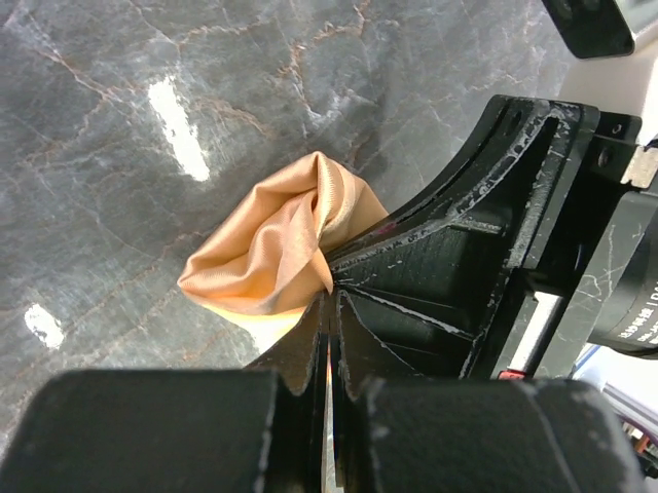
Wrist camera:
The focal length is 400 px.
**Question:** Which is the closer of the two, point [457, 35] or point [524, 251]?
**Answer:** Pretty sure it's point [524, 251].

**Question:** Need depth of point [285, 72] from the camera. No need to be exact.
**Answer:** It's 14 cm away.

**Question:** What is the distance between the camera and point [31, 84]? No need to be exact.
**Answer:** Point [31, 84] sits about 10 cm away.

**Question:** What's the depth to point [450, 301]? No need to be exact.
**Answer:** That's 14 cm.

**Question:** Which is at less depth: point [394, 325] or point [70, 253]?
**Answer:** It looks like point [70, 253] is nearer.

